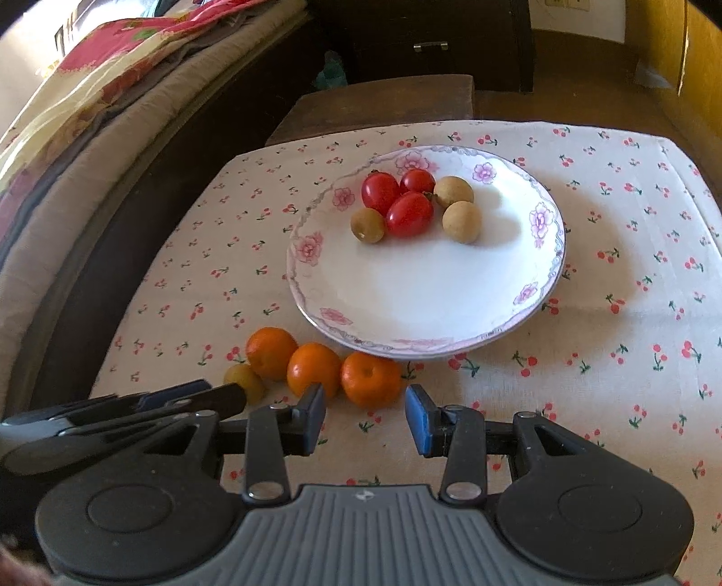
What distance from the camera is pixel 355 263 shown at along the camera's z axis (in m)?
0.236

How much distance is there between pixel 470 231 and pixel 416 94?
0.280 metres

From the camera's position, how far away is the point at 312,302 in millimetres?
200

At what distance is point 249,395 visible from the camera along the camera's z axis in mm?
199

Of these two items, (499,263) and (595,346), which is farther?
(499,263)

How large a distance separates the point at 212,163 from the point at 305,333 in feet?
1.216

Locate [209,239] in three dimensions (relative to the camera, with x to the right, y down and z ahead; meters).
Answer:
(-0.161, -0.077, 0.316)

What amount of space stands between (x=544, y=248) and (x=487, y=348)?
0.231 ft

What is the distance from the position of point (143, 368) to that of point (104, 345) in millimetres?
100

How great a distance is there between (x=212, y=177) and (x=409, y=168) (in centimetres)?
33.2

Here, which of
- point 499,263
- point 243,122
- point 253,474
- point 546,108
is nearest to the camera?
point 253,474

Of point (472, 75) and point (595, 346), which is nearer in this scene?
point (595, 346)

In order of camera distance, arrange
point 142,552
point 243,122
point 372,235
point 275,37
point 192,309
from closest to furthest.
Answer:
point 142,552, point 372,235, point 192,309, point 243,122, point 275,37

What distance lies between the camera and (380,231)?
230mm

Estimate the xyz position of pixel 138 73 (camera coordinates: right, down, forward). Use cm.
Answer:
(-31.2, -33.1, 29.2)

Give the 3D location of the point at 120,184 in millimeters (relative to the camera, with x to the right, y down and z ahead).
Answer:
(-302, -159, 311)

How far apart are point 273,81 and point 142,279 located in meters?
0.475

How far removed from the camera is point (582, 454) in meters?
0.061

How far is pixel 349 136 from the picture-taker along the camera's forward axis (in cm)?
34.3

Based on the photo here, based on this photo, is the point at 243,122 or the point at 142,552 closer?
the point at 142,552

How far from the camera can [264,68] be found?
1.656ft

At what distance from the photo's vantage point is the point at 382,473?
167 mm

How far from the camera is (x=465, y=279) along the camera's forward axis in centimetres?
20.7
